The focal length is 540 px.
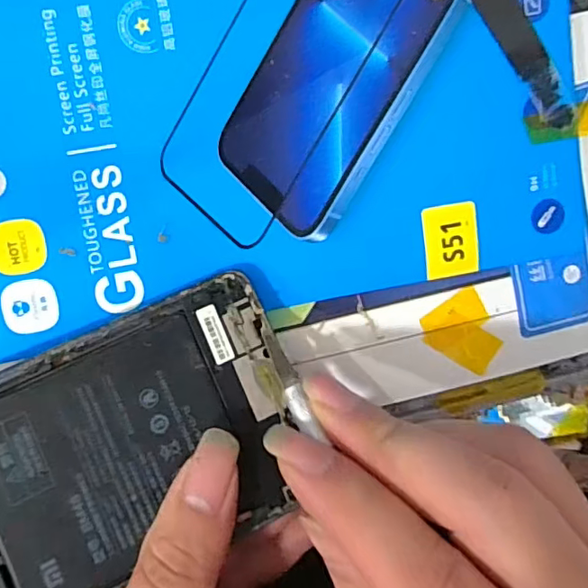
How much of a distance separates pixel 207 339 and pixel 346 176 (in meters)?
0.070

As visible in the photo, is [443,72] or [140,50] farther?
[443,72]

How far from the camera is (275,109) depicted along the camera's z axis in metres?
0.167

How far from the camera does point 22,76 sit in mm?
147

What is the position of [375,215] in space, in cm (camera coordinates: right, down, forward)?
(2.6, -2.8, 18.4)

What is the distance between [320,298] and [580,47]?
124mm

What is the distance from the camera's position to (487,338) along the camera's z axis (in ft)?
0.677

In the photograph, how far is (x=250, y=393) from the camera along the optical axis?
175 millimetres

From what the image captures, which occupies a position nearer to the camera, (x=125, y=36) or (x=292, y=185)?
(x=125, y=36)

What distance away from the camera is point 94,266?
0.166m

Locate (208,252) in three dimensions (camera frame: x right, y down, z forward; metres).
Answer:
(-0.029, -0.015, 0.175)

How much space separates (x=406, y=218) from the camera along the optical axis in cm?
18.6

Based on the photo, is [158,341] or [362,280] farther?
[362,280]

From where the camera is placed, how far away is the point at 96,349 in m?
0.163

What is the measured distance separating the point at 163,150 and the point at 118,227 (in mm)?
29

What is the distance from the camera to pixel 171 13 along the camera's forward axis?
15.1 cm

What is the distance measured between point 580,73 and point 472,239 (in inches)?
2.71

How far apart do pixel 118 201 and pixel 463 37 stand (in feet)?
0.403

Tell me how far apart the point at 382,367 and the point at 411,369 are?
0.44 inches

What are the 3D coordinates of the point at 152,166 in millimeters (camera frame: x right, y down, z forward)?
(-46, -42, 164)

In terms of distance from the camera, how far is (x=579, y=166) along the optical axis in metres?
0.197
